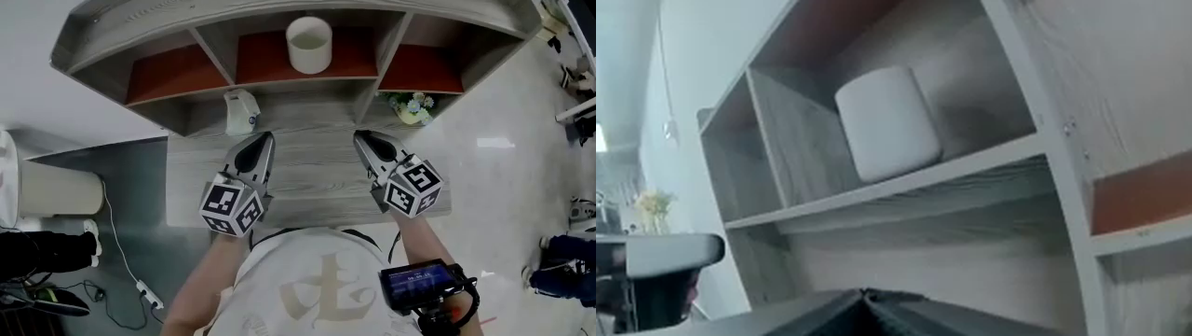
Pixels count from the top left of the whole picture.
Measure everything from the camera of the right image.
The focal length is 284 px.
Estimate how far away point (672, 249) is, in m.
0.169
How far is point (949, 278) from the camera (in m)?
0.358
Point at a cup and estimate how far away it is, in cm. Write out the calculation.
Location: (887, 119)
Edge pixels: (847, 135), (928, 108)
Size in the image = sqrt((928 - 847)^2 + (135 - 108)^2) = 85 px
Real size: about 7.9 cm
Distance = focal length * real size / size in the image = 284 * 7.9 / 85 = 26.4 cm
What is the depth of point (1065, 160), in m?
0.140
